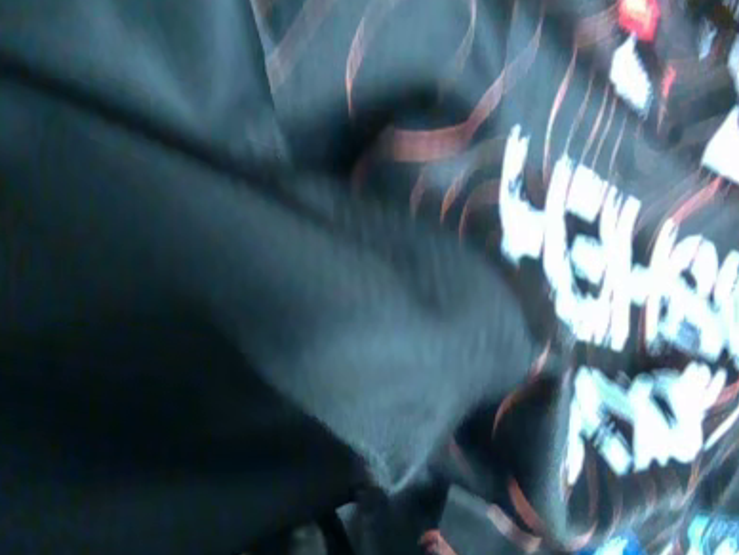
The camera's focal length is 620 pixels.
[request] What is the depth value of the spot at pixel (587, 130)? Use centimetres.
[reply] 19.9 centimetres.
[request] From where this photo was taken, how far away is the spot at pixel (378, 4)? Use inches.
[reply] Roughly 4.8 inches from the viewpoint.
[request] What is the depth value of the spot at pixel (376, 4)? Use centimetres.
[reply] The depth is 12.1 centimetres.
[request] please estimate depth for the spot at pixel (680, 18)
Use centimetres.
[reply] The depth is 25.1 centimetres.
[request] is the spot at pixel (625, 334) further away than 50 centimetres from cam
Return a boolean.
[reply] false
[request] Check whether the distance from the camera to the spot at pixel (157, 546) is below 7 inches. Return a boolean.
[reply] true
